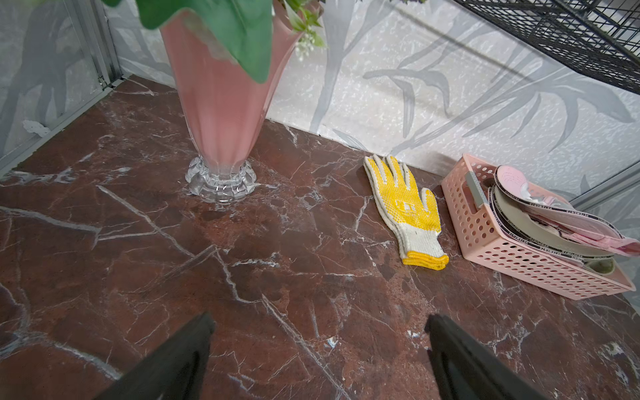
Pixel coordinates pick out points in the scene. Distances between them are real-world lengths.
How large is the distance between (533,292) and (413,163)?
332 millimetres

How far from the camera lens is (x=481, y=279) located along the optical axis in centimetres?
38.9

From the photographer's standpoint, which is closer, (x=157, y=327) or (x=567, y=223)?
(x=157, y=327)

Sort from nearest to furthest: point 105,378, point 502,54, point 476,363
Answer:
point 476,363, point 105,378, point 502,54

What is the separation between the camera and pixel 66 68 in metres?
0.345

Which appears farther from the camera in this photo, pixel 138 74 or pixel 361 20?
pixel 138 74

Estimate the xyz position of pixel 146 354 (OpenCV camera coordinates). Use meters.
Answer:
(-0.149, 0.125, 0.193)

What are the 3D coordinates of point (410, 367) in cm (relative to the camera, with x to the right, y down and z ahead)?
(10.6, 18.4, 26.1)

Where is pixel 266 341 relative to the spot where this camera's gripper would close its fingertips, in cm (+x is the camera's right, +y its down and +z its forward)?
(-5.3, 8.5, 13.3)

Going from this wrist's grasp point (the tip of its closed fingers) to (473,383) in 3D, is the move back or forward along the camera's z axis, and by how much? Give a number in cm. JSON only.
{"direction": "back", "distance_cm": 2.7}

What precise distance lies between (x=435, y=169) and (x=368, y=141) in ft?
0.674

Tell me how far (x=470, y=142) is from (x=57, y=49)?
0.774m

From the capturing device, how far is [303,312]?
0.845 feet

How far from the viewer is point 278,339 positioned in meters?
0.233

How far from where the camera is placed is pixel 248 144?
0.259 m

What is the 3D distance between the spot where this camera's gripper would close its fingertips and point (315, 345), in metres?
0.176

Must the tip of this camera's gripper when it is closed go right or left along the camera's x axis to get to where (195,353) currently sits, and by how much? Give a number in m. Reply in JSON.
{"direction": "left", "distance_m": 0.046}

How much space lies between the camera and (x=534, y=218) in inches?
15.55

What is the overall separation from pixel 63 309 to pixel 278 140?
0.333m

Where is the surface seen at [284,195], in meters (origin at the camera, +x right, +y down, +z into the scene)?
(-0.054, -0.005, 0.349)

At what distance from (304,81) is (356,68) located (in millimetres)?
101

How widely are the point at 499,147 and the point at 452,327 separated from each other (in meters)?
0.629

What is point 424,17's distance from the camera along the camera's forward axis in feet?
1.207

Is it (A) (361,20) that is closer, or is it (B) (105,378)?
(B) (105,378)

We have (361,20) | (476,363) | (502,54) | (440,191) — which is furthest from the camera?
(440,191)

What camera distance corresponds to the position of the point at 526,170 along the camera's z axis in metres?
0.597

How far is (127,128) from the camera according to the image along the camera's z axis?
0.322m
